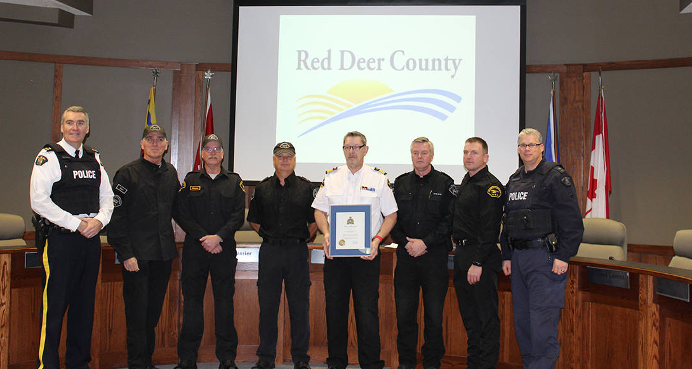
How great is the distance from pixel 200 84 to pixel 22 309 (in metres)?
3.54

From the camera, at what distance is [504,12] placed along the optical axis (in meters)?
6.07

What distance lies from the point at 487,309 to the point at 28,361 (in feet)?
10.9

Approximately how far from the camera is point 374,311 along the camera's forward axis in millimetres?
4106

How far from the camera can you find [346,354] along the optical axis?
420 cm

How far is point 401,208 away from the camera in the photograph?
4.16 metres

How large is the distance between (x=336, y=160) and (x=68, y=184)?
9.89 ft

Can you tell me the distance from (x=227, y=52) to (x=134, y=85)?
1178 millimetres

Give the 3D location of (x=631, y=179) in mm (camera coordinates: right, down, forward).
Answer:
(3225, -54, 6209)

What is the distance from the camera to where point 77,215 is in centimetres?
378

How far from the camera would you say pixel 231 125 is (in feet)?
20.7

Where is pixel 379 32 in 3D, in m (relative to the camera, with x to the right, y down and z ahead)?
(0.38, -1.70, 6.20)

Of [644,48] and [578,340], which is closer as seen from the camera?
[578,340]

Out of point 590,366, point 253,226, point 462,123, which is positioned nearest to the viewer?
point 590,366

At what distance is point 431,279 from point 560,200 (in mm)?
1067

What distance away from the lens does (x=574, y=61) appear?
6405mm

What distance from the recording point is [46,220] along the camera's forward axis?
371 cm

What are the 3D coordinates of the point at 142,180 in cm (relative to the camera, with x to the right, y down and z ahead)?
(-148, -3, 408)

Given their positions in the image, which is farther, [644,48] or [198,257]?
[644,48]

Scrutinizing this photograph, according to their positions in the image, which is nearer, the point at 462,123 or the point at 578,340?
the point at 578,340

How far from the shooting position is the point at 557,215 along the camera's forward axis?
11.9 feet

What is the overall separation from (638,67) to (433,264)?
3887 mm

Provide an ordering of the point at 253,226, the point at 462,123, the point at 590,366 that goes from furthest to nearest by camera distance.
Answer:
the point at 462,123
the point at 253,226
the point at 590,366
